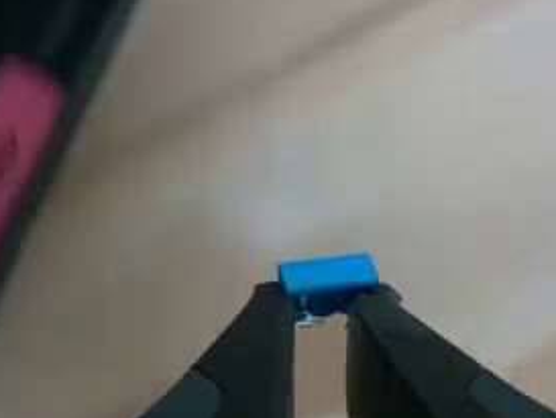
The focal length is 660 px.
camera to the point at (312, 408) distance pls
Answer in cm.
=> 17.2 centimetres.
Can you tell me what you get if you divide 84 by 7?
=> Dividing 84 by 7 gives 12.
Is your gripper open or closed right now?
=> My gripper is closed on a small object.
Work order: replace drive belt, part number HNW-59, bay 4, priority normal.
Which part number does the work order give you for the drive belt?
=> The part number for the drive belt is HNW-59.
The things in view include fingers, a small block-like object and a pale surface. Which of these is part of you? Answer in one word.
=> Fingers
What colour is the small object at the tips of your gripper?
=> Bright blue
